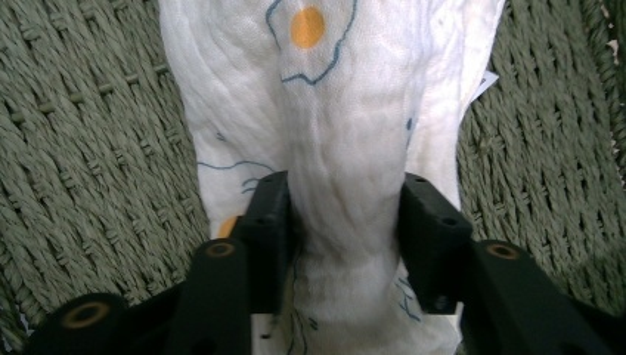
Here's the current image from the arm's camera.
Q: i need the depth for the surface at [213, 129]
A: ~9.6 centimeters.
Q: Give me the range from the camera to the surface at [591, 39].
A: ~12.9 centimeters.
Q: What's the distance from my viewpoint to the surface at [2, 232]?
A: ~12.0 centimeters.
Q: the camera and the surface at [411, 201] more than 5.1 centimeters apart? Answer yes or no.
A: Yes.
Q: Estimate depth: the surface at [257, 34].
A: ~8.2 centimeters.
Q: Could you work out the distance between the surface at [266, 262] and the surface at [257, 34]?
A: ~5.7 centimeters.
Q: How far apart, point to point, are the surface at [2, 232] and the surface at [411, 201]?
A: ~14.8 centimeters.
